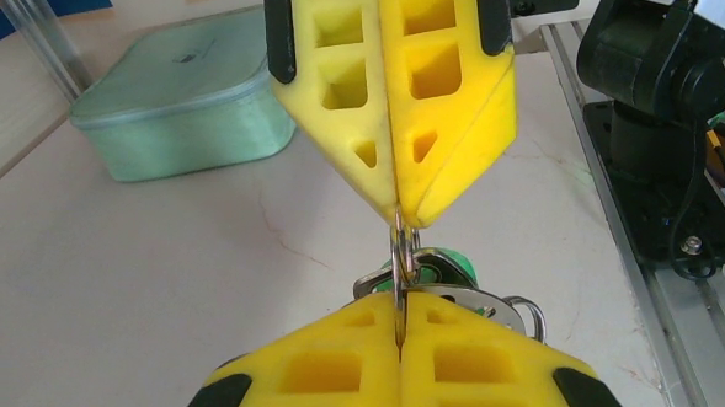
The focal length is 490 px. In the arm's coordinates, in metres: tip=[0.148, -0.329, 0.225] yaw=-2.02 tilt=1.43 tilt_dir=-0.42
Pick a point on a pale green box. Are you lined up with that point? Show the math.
Pale green box: at (187, 103)
Where the gripper would land if it went straight down: (402, 320)
Gap right in the image ≈ -0.237 m
Gap up in the image ≈ 0.361 m
Image right, in the arm's axes = (cos(yaw), sin(yaw)) = (cos(-2.02), sin(-2.02)) = (-0.434, -0.901)
Image up, in the arm's axes = (-sin(yaw), cos(yaw)) = (0.901, -0.434)
Move = gap right × image right + gap up × image up = -0.237 × (-0.434, -0.901) + 0.361 × (0.901, -0.434) = (0.428, 0.057) m
New position = tip + move = (0.148, -0.329) + (0.428, 0.057) = (0.576, -0.272) m
Distance to move = √(0.428² + 0.057²) = 0.432 m
Lined up (within 0.02 m)? 0.432 ≥ 0.02, so no
